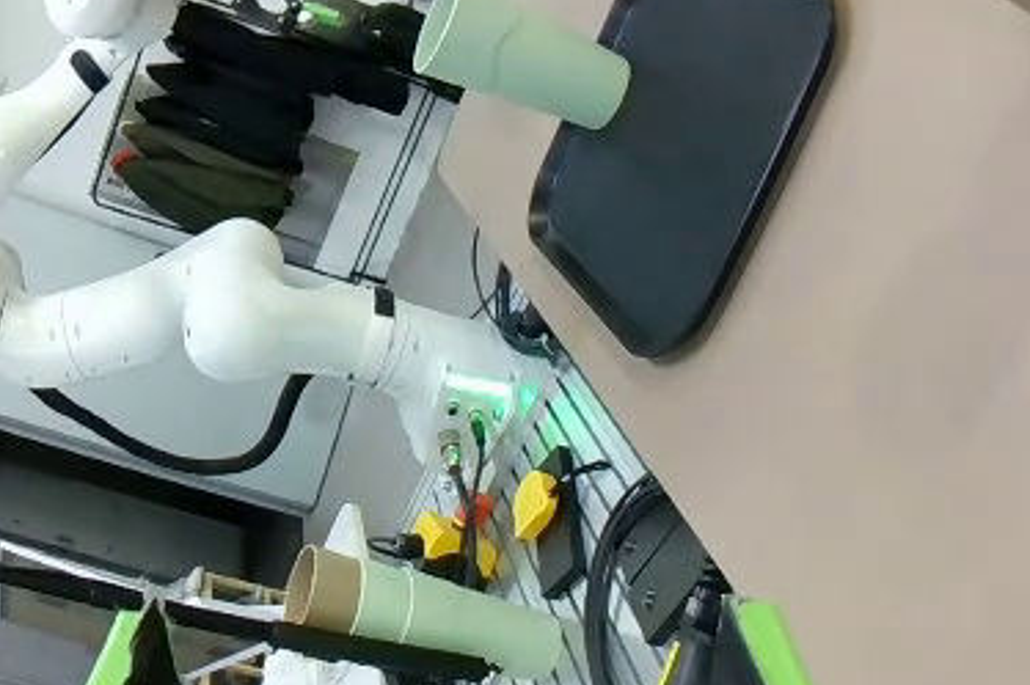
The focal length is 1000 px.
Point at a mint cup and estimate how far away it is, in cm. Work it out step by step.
Pixel: (491, 45)
Edges: (508, 99), (542, 15)
Size in the image = sqrt((542 - 508)^2 + (99 - 15)^2) = 91 px
Actual size ≈ 7.1 cm
Depth = focal length * actual size / size in the image = 1000 * 7.1 / 91 = 78.0 cm
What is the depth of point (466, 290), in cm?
368.1
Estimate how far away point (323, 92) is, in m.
4.163
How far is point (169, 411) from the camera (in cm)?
463.9
